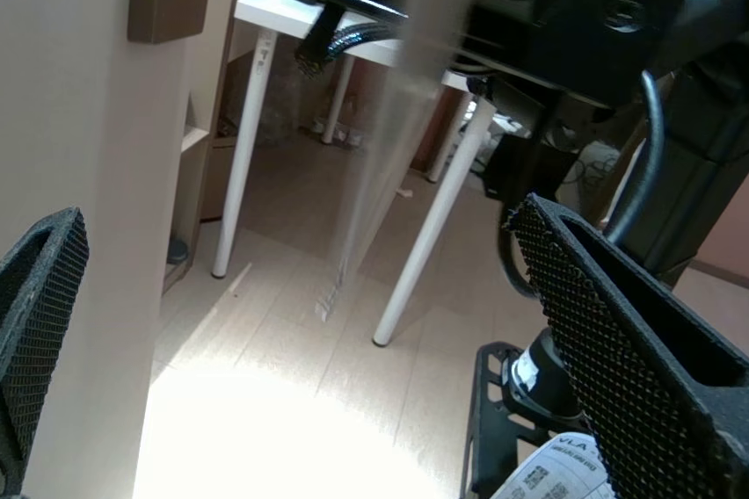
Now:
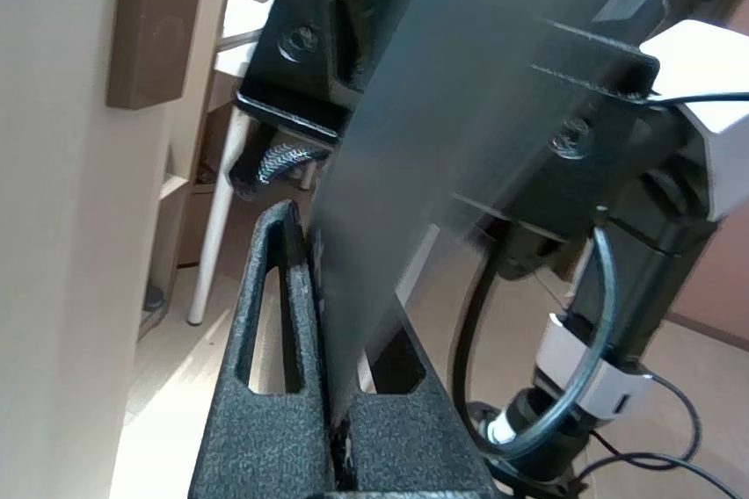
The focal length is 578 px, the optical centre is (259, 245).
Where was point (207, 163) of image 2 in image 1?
[228, 117]
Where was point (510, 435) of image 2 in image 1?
[534, 372]
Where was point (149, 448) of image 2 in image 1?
[178, 396]
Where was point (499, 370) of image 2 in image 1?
[524, 320]
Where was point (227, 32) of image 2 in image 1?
out of view
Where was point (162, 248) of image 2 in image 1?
[185, 201]
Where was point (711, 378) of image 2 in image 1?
[743, 327]
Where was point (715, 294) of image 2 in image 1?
out of view
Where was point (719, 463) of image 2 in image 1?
out of view
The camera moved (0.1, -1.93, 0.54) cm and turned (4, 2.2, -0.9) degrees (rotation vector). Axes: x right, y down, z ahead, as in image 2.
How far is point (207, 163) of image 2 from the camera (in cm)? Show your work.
In image 1: (228, 117)
Lens distortion: small
With the camera's turn undone = (228, 117) rotated by (-4, -2.2, 0.9) degrees = (208, 158)
Disparity in y = 158 - 163 = -5 px, too small to triangulate
Estimated depth: about 149.1 cm
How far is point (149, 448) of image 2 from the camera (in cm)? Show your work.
In image 1: (178, 396)
Lens distortion: small
With the camera's turn undone = (178, 396) rotated by (-4, -2.2, 0.9) degrees = (151, 440)
Disparity in y = 440 - 448 = -8 px, too small to triangulate
Estimated depth: about 123.4 cm
